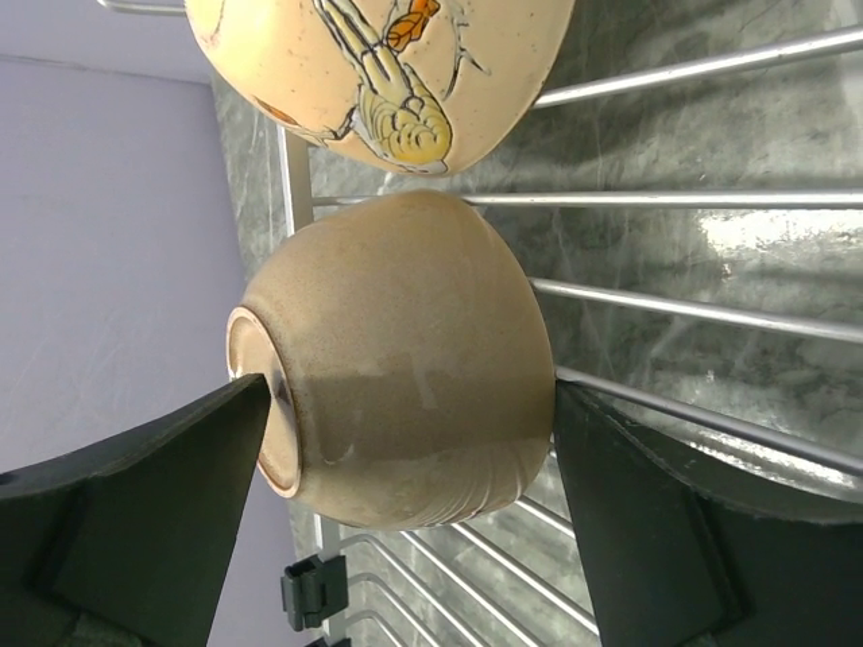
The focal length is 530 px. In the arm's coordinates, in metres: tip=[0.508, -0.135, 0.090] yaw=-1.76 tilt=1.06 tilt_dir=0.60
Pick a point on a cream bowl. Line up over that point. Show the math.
Cream bowl: pixel (376, 68)
Going straight down, the gripper lands at: (408, 389)
Gap right in the image ≈ 0.007 m (as if seen from straight overhead; perspective puts the point's pixel left of the landing spot)
Gap up in the image ≈ 0.081 m
Image right, in the arm's axes = (cos(yaw), sin(yaw)) = (cos(-1.76), sin(-1.76)) = (-0.188, -0.982)
Image up, in the arm's axes = (-sin(yaw), cos(yaw)) = (0.982, -0.188)
Move = gap right × image right + gap up × image up = 0.007 × (-0.188, -0.982) + 0.081 × (0.982, -0.188) = (0.078, -0.022) m
New position = tip + move = (0.508, -0.135) + (0.078, -0.022) = (0.586, -0.157) m
Distance to move = √(0.078² + (-0.022)²) = 0.081 m
Lined up before moving (within 0.02 m)? 0.081 ≥ 0.02, so no
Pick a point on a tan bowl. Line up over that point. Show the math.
Tan bowl: pixel (405, 364)
Going straight down, the gripper lands at: (408, 389)
Gap right in the image ≈ 0.018 m
Gap up in the image ≈ 0.014 m
Image right, in the arm's axes = (cos(yaw), sin(yaw)) = (cos(-1.76), sin(-1.76)) = (-0.188, -0.982)
Image up, in the arm's axes = (-sin(yaw), cos(yaw)) = (0.982, -0.188)
Move = gap right × image right + gap up × image up = 0.018 × (-0.188, -0.982) + 0.014 × (0.982, -0.188) = (0.010, -0.020) m
New position = tip + move = (0.508, -0.135) + (0.010, -0.020) = (0.518, -0.155) m
Distance to move = √(0.010² + (-0.020)²) = 0.022 m
Lined up before moving (within 0.02 m)? 0.022 ≥ 0.02, so no
